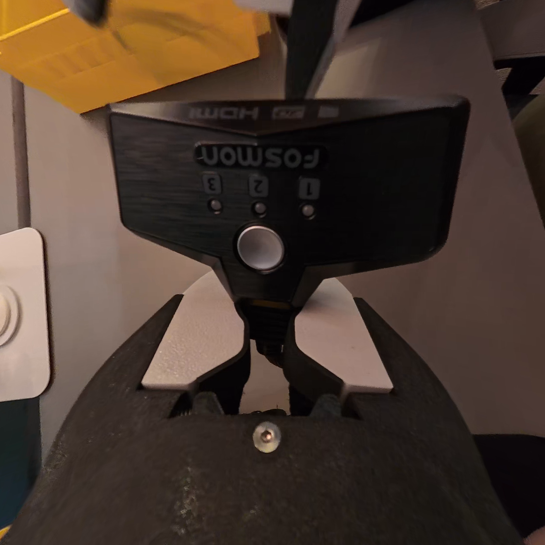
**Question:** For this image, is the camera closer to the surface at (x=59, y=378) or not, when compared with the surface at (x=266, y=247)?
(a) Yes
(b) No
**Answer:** b

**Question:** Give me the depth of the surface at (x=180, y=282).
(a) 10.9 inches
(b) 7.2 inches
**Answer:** a

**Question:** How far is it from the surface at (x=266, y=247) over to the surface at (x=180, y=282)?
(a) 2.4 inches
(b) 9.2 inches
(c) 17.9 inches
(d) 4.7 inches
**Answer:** b

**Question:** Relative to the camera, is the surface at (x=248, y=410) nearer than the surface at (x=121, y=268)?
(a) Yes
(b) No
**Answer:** a

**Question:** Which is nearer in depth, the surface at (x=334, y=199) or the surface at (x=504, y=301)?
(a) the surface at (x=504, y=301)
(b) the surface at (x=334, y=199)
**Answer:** b

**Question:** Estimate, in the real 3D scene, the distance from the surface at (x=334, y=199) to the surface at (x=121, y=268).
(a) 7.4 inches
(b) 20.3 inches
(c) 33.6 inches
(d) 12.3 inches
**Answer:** d

